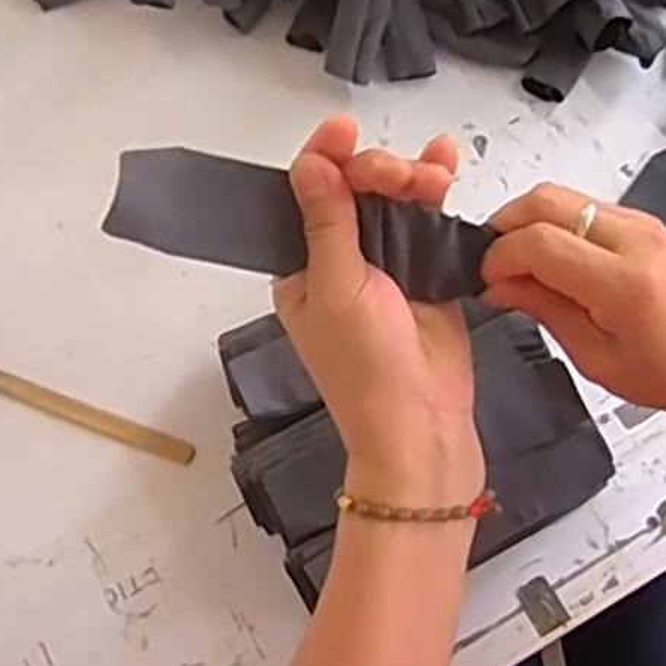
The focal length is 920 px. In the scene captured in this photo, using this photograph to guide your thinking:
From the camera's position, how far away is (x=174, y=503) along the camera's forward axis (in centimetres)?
60.3

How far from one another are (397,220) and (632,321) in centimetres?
10.4

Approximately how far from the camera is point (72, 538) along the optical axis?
0.607m

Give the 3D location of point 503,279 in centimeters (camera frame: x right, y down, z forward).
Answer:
(7.1, -2.2, 37.9)

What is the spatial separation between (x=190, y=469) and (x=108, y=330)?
0.122 meters

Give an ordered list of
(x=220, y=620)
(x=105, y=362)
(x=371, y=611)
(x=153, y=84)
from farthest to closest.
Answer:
(x=153, y=84)
(x=105, y=362)
(x=220, y=620)
(x=371, y=611)

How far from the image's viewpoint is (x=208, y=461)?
2.002ft

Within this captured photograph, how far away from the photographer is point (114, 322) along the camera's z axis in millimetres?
663

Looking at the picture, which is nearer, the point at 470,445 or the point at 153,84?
the point at 470,445

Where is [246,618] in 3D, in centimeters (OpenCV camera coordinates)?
(-5.3, 17.7, 57.0)

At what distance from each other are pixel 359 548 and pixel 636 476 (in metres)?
0.282

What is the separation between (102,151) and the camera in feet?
2.310

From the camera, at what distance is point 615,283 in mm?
345

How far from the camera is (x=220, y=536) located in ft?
1.941

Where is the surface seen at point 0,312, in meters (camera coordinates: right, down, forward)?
(-0.230, -0.014, 0.675)

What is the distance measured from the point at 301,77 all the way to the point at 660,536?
0.423 metres

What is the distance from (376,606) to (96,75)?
0.512 m

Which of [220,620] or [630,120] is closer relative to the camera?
[220,620]

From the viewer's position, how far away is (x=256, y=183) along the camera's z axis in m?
0.380

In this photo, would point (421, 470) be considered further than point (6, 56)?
No

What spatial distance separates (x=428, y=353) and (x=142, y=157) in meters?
0.137

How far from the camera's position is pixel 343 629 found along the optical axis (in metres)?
0.358

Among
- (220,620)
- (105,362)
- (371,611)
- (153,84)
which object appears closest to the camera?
(371,611)
